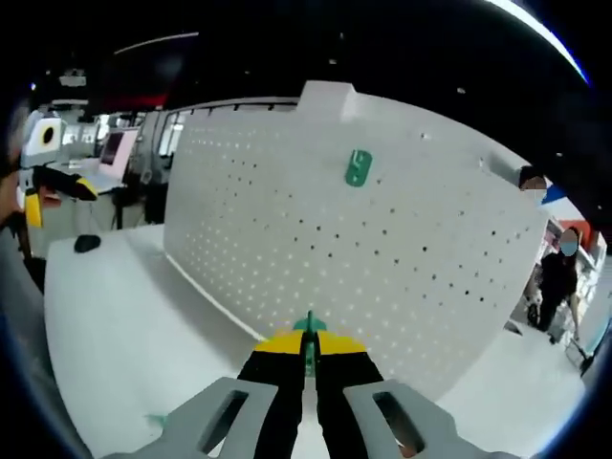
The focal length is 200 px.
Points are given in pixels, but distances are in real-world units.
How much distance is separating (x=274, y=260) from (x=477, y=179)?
0.947ft

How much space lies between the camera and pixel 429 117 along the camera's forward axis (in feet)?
6.60

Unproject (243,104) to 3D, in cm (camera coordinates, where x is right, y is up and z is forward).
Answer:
(-146.2, 292.6, 364.1)

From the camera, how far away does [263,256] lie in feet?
0.98

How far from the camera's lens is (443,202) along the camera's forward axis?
186 millimetres

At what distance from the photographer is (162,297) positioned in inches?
12.59

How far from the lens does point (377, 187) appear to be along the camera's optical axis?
217 millimetres

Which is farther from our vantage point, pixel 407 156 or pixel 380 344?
pixel 380 344

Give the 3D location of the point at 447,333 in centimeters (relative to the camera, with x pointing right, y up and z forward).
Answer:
(17.8, -12.5, 19.5)

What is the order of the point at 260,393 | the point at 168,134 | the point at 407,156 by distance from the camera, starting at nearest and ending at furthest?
the point at 260,393 < the point at 407,156 < the point at 168,134

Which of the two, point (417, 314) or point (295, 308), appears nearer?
point (417, 314)

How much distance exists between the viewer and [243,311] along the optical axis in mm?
337

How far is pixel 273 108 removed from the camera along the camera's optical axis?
11.211 ft

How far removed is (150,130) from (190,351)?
5223mm

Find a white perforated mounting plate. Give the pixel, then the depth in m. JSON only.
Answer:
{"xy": [382, 249], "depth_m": 0.223}

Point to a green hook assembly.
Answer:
(308, 327)

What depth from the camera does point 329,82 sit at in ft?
7.66

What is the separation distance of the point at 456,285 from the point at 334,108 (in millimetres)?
2833

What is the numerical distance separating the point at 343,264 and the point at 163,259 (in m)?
0.47
